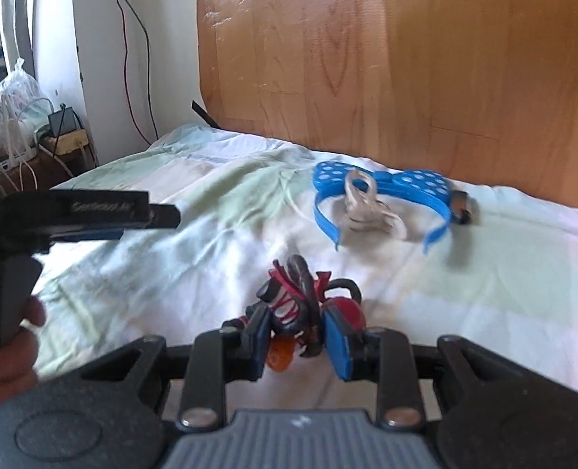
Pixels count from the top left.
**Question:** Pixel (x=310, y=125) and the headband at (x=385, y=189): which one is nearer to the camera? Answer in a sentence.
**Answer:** In this photo, of pixel (x=310, y=125) and the headband at (x=385, y=189), the one closer to the camera is the headband at (x=385, y=189).

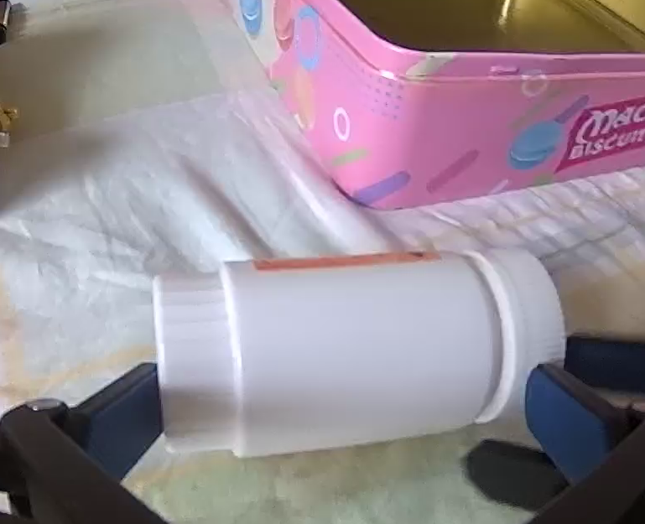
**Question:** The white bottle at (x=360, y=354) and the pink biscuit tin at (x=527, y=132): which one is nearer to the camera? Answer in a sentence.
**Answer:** In this photo, of the white bottle at (x=360, y=354) and the pink biscuit tin at (x=527, y=132), the one closer to the camera is the white bottle.

